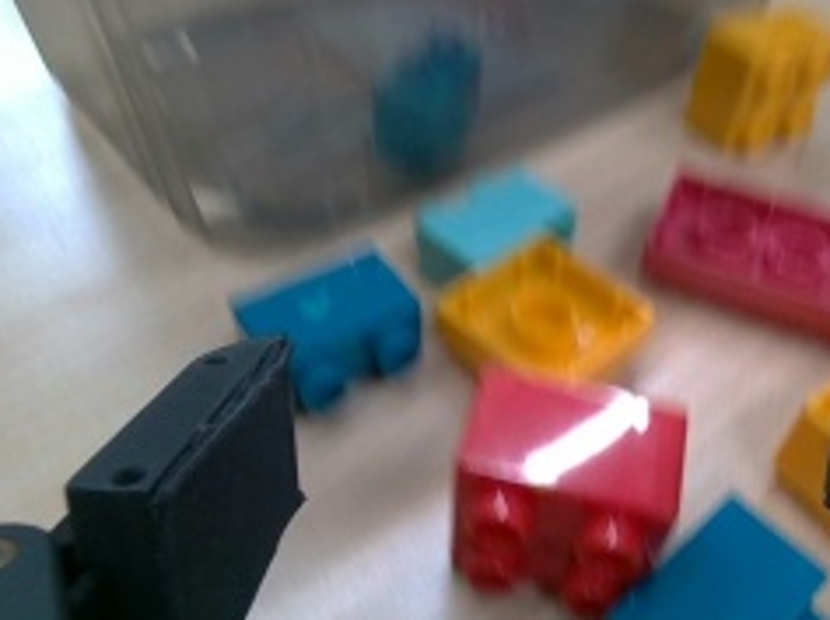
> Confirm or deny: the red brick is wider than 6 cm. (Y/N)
N
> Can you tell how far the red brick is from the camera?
10.7 cm.
